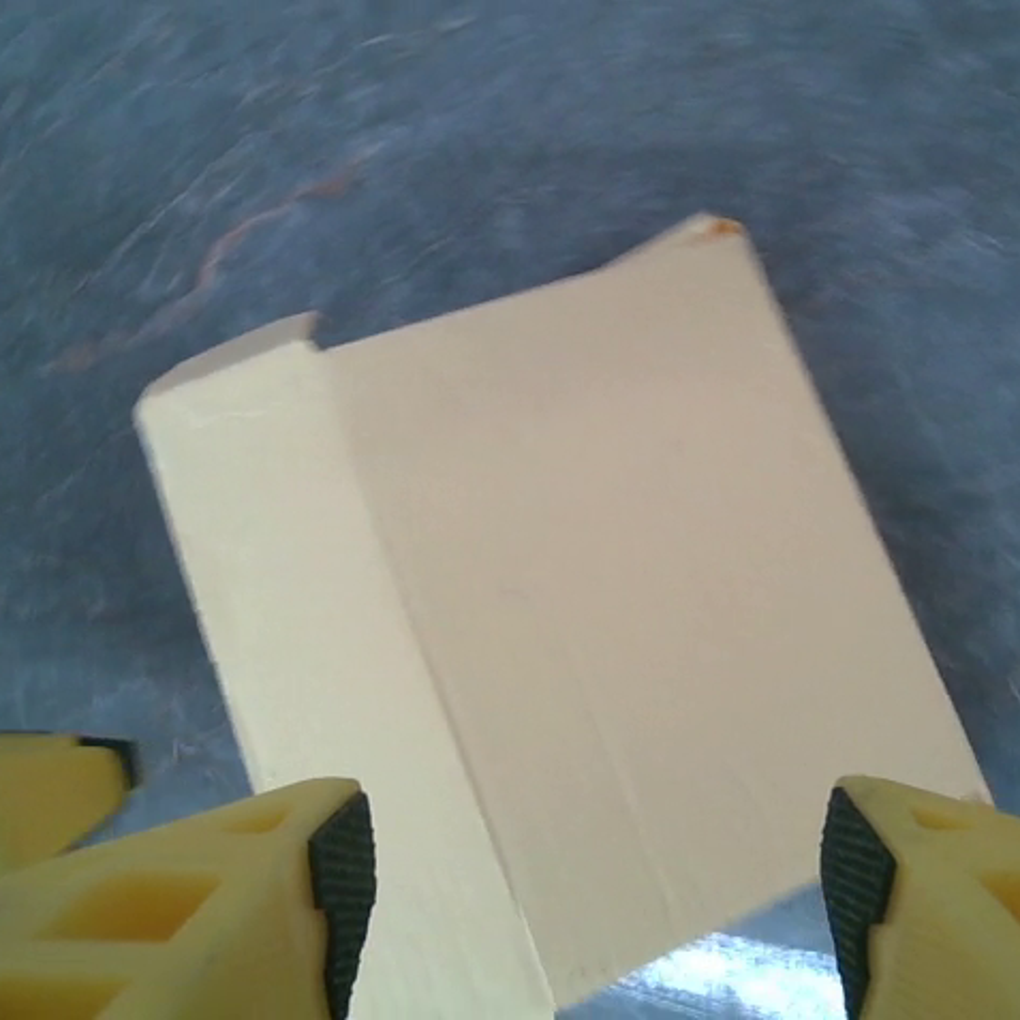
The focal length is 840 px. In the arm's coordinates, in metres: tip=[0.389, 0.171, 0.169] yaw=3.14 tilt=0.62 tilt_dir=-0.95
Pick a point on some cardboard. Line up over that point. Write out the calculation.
Cardboard: at (537, 569)
Where the gripper would land: (757, 682)
Offset right in the picture ≈ -0.041 m
Offset up in the picture ≈ 0.024 m
Picture right, in the arm's axes = (cos(yaw), sin(yaw)) = (cos(3.14), sin(3.14)) = (-1.000, 0.002)
Picture up, in the arm's axes = (-sin(yaw), cos(yaw)) = (-0.002, -1.000)
Move = offset right * picture right + offset up * picture up = -0.041 * (-1.000, 0.002) + 0.024 * (-0.002, -1.000) = (0.041, -0.024) m
Goal = tip + move = (0.389, 0.171) + (0.041, -0.024) = (0.430, 0.147) m
Distance to move = sqrt(0.041^2 + (-0.024)^2) = 0.048 m
Lined up before moving (within 0.02 m)? 0.048 >= 0.02, so no
